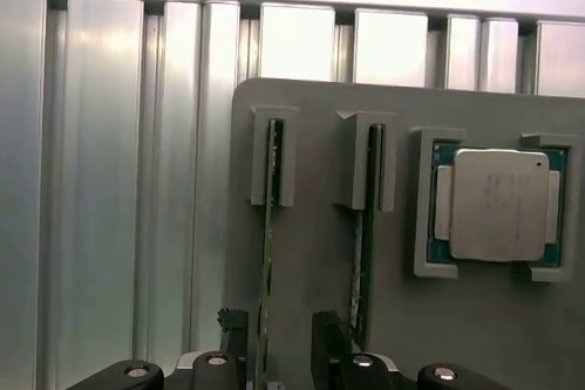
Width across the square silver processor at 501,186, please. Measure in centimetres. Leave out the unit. 3.8
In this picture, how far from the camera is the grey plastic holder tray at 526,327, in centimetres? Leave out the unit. 19.2
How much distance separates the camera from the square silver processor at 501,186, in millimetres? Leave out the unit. 176
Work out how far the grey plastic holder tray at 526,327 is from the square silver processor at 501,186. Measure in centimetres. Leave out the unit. 6.4
